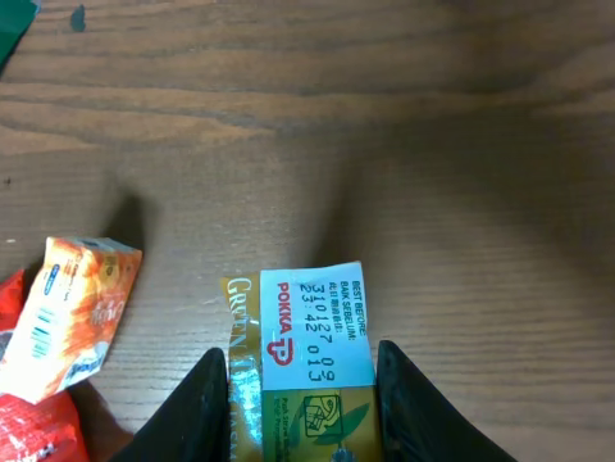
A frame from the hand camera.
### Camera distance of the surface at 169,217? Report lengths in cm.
23.2cm

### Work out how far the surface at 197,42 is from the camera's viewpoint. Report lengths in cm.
23.5cm

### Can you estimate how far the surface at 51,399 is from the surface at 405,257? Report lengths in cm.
19.9cm

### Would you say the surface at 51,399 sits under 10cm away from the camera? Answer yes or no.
no

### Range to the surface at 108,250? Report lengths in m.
0.201m

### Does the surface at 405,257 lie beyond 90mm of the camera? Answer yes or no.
yes

